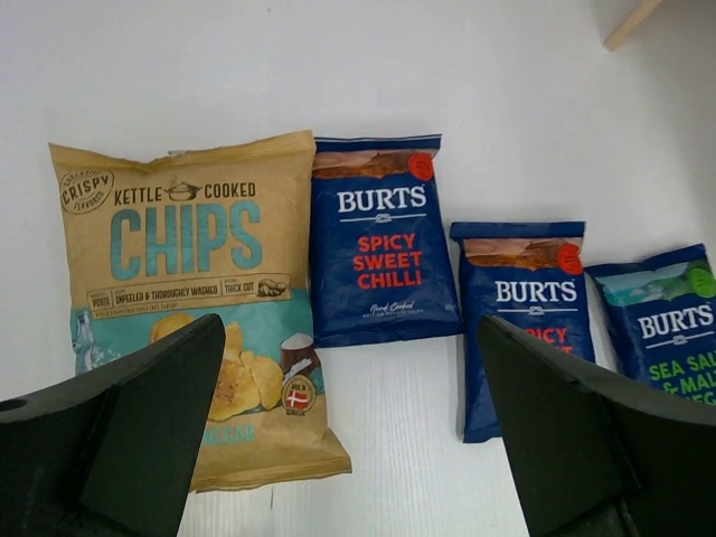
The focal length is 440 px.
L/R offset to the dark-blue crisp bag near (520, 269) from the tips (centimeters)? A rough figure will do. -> Right 15 cm
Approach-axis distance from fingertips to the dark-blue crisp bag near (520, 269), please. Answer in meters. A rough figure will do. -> 0.18 m
